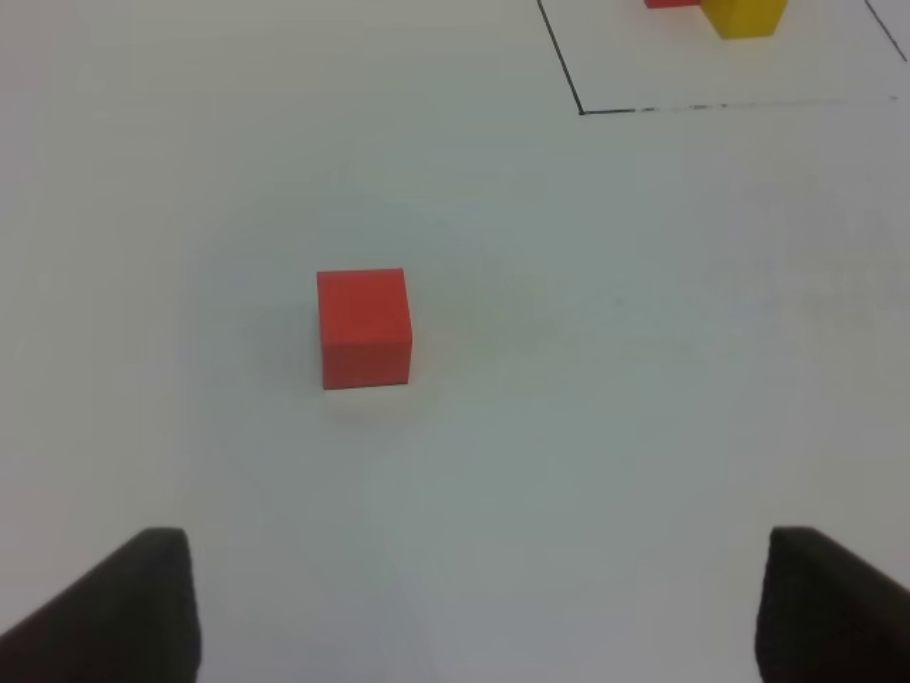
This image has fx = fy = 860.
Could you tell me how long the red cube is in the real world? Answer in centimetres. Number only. 5.3
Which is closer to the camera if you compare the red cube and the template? red cube
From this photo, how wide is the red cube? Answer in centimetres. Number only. 3.7
